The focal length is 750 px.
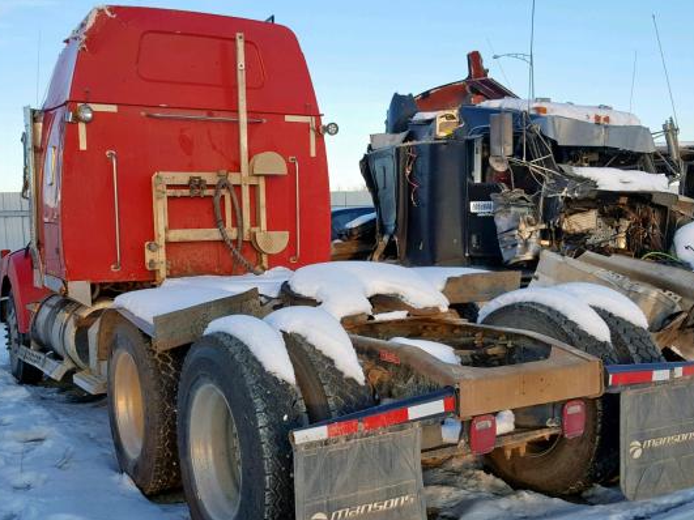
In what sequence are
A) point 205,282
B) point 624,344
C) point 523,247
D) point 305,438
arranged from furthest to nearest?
point 523,247 → point 205,282 → point 624,344 → point 305,438

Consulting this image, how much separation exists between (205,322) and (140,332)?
77cm

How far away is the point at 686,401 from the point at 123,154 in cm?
396

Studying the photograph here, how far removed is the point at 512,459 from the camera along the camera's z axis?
4236 millimetres

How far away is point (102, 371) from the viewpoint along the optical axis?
5.46 m

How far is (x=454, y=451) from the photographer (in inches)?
128

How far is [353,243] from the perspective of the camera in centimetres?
998

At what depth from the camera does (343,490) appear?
2.82 meters

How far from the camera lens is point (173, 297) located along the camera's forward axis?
445 centimetres

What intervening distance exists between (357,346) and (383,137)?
6.27 metres

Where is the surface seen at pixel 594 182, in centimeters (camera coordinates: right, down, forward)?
(246, -77, 754)

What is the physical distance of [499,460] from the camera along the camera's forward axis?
4.33m

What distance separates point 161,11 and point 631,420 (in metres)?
4.29

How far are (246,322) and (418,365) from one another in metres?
0.81

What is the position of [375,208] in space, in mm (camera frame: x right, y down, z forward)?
(381, -685, 10009)

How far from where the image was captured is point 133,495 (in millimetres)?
4368

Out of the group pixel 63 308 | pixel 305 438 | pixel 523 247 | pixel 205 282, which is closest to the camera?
pixel 305 438

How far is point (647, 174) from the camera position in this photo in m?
7.81

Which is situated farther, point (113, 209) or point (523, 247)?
point (523, 247)

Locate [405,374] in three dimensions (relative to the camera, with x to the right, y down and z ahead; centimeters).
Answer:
(28, 54, 358)

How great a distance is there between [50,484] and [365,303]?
89.6 inches

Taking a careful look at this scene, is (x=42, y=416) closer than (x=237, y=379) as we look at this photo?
No

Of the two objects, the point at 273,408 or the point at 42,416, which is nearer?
the point at 273,408
